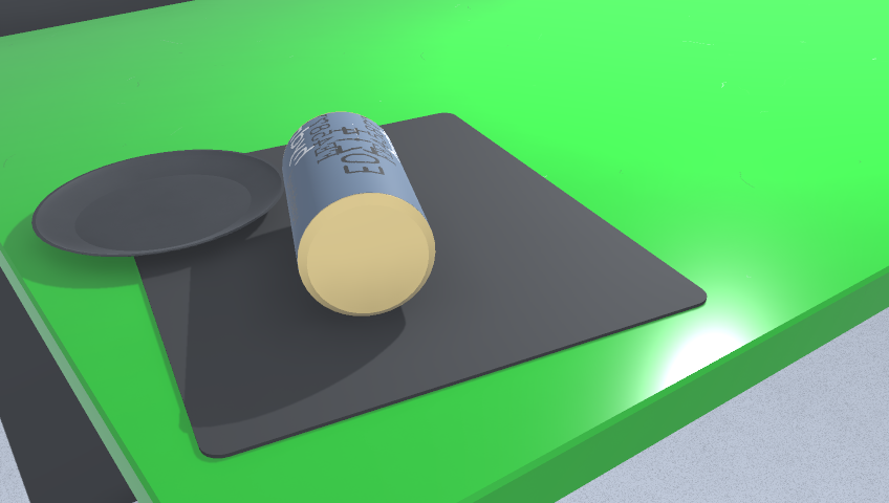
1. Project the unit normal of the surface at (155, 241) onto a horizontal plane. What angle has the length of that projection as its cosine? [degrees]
Approx. 90 deg
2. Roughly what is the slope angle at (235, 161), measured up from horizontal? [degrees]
Approx. 25 deg
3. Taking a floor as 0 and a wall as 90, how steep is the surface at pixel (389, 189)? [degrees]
Approx. 26 deg
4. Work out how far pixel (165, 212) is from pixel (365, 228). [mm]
Approx. 193 millimeters
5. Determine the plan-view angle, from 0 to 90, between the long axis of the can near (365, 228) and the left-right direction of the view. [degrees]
Approx. 78 deg
